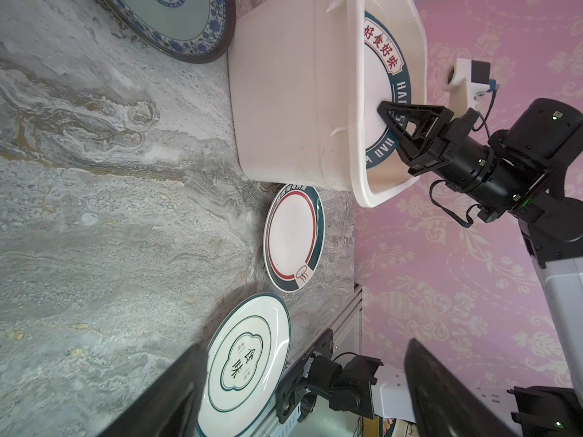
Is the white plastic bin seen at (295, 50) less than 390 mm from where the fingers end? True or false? true
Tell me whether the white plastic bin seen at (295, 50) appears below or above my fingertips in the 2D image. above
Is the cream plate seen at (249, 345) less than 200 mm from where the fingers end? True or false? false
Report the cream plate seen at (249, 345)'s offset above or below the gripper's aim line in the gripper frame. down 235 mm
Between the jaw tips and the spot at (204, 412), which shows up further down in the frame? the spot at (204, 412)
